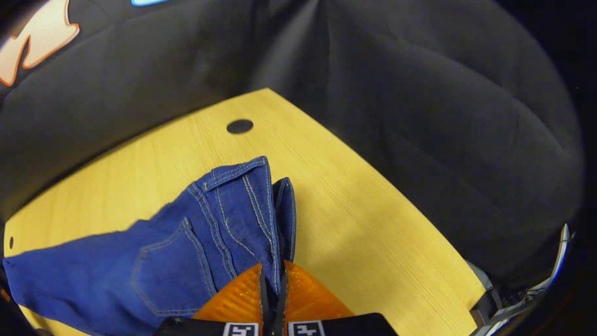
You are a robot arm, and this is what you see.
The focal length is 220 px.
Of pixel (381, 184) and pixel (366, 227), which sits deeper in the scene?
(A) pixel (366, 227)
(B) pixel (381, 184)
B
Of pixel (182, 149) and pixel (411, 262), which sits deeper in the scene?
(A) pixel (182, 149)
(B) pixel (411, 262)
A
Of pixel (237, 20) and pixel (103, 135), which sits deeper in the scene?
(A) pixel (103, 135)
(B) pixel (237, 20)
B
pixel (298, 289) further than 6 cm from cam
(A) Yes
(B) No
A
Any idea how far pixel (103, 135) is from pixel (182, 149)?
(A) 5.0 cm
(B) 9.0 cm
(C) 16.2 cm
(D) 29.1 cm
C
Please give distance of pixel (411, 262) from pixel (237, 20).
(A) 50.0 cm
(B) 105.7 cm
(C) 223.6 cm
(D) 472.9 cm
A
